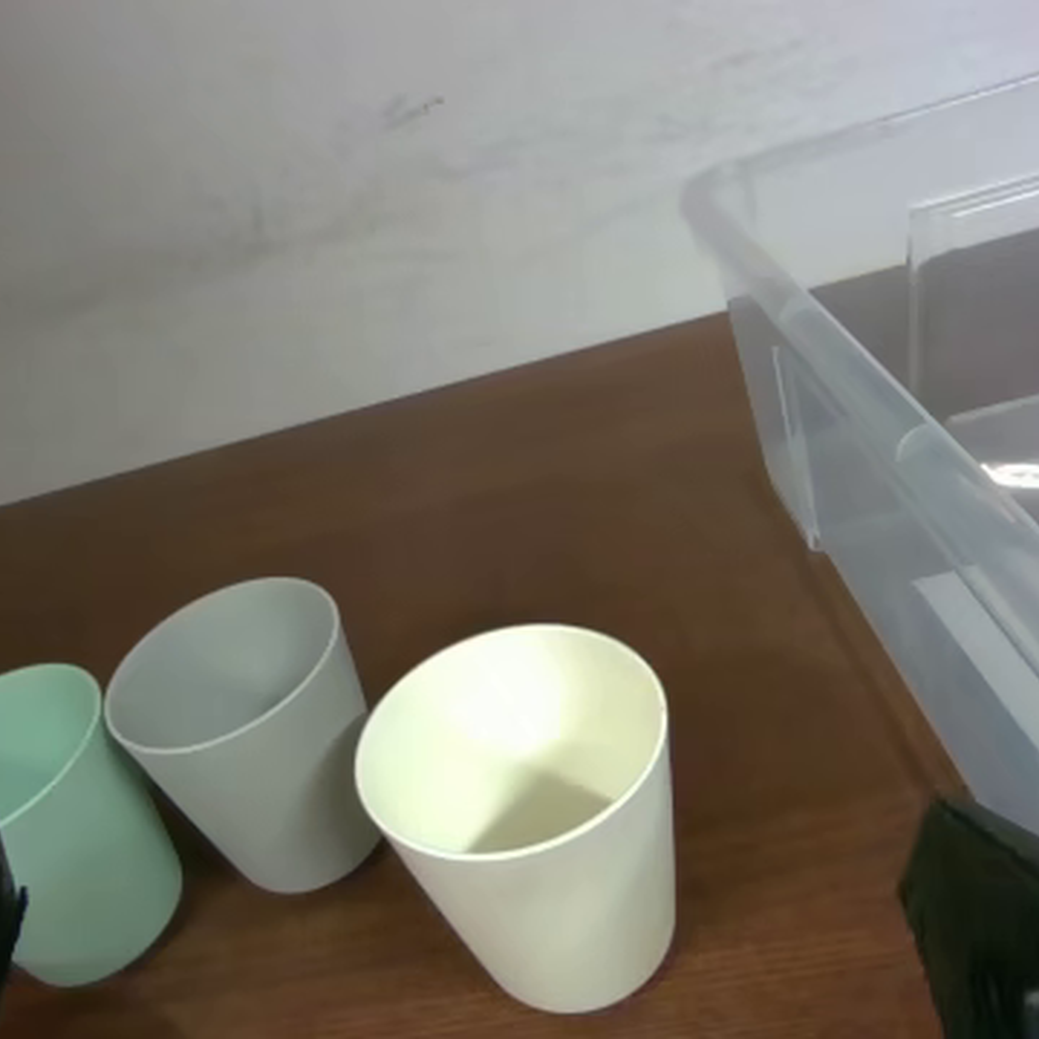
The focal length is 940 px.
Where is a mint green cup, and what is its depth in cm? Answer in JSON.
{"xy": [10, 751], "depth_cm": 32.5}
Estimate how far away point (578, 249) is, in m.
0.589
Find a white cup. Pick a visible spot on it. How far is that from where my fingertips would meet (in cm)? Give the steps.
Where the fingertips would meet: at (462, 854), depth ≈ 9.5 cm
White cup: at (232, 688), depth ≈ 33.1 cm
Forward = object depth - fingertip depth = 33.1 - 9.5 = 23.6 cm
Right of the fingertips ≈ -8.4 cm
Down from the fingertips ≈ 2.5 cm
Straight-line distance = √(forward² + right² + down²) = √(23.6² + (-8.4)² + 2.5²) = 25.2 cm
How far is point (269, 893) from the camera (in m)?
0.318
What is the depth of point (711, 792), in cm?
30.3
